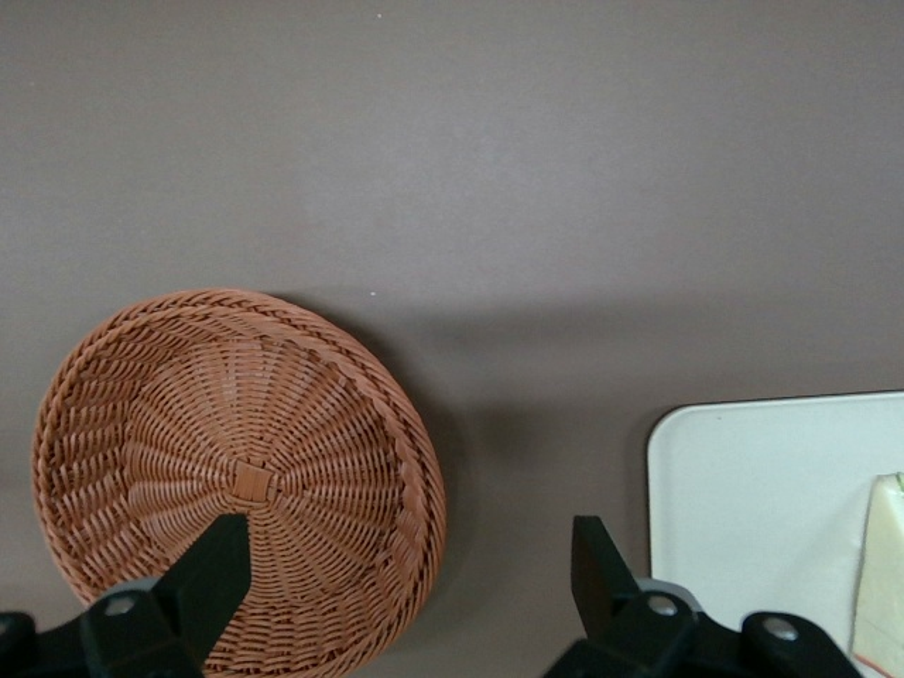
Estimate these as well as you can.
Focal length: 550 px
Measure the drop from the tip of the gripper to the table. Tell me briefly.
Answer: The fingertips are 23.7 cm off the table.
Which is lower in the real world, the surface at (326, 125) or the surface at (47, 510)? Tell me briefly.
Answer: Of the surface at (326, 125) and the surface at (47, 510), the surface at (326, 125) is lower.
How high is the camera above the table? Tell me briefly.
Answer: The lens's height over the table is 38.8 cm.
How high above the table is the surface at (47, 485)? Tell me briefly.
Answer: Relative to the table, the height of the surface at (47, 485) is 4.9 cm.
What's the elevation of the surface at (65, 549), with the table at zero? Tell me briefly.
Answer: Measured up from the table, the surface at (65, 549) is at 4.7 cm.
